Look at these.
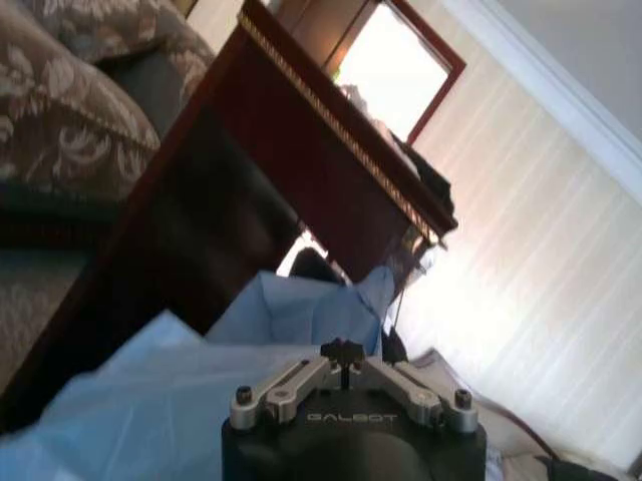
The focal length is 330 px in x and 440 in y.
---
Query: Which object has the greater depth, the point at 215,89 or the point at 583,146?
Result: the point at 583,146
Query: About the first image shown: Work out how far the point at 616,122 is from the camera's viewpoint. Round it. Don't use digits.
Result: two hundred forty-six centimetres
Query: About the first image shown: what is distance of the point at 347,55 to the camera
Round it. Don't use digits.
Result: two hundred ninety-five centimetres
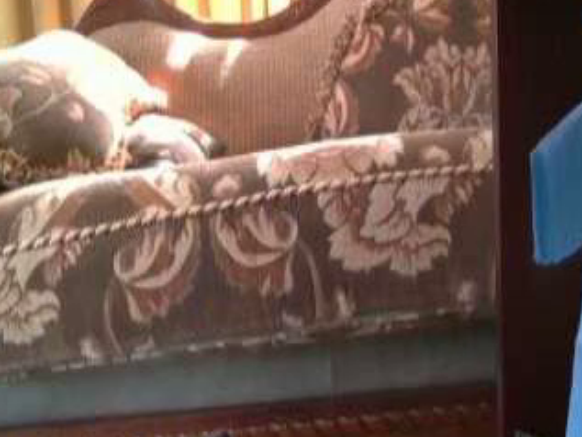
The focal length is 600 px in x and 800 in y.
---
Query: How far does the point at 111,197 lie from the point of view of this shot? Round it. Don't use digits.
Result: ninety-six centimetres
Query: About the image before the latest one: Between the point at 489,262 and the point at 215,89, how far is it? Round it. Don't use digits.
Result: two hundred sixty-two centimetres
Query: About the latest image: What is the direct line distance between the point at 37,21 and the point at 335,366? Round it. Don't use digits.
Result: two hundred one centimetres
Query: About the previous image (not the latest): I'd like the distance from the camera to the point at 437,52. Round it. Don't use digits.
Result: two hundred seventy-six centimetres
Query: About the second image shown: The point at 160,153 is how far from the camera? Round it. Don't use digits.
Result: one hundred forty-three centimetres
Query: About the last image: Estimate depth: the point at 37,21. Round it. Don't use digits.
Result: two hundred forty-nine centimetres
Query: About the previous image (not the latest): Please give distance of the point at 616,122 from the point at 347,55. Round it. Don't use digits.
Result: two hundred fourteen centimetres
